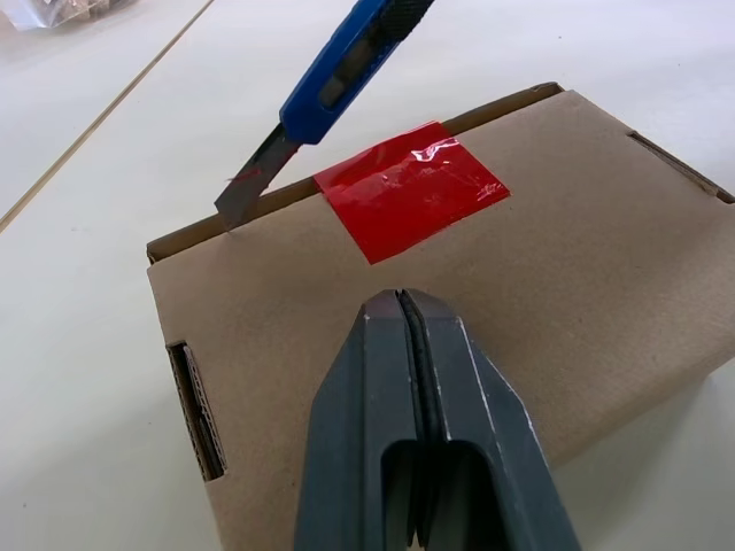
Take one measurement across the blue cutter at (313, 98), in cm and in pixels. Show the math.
Real size ≈ 1.3 cm
Opposite edges: (296, 84), (337, 118)
Size in the image = sqrt((337 - 296)^2 + (118 - 84)^2) = 53 px
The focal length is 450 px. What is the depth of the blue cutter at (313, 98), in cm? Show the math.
Distance from the camera = focal length * real size / size in the image = 450 * 1.3 / 53 = 11.0 cm
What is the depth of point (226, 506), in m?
0.082
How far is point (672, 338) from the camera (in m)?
0.097
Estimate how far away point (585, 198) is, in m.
0.125
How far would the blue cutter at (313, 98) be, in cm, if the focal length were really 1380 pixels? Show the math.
Distance from the camera = focal length * real size / size in the image = 1380 * 1.3 / 53 = 33.8 cm
